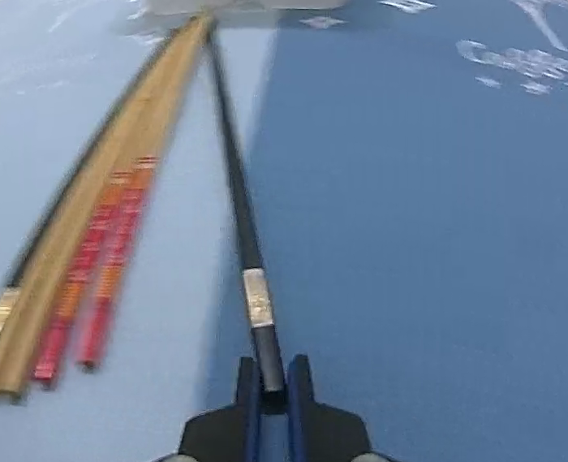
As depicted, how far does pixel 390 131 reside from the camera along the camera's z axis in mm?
198

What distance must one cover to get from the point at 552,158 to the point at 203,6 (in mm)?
234

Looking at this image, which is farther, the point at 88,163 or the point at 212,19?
the point at 212,19

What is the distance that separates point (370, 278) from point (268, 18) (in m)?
0.20

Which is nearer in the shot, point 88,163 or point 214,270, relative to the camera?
point 214,270

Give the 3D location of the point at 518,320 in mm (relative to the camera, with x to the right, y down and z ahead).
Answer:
(70, 26, 135)

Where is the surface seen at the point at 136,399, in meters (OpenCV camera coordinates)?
(-0.040, 0.046, 0.126)

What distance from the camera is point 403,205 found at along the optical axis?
170 mm

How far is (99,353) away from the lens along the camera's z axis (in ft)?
0.45

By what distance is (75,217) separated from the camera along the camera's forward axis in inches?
6.70

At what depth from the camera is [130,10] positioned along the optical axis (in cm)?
31.9

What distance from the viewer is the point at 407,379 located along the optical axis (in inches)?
4.93

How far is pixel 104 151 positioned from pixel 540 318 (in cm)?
17.5

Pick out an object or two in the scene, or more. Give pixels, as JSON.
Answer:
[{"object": "silver band", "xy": [258, 299]}]

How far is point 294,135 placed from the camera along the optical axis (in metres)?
0.20

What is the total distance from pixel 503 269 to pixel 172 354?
0.343 ft

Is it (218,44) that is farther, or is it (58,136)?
(218,44)

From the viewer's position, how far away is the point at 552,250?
151mm
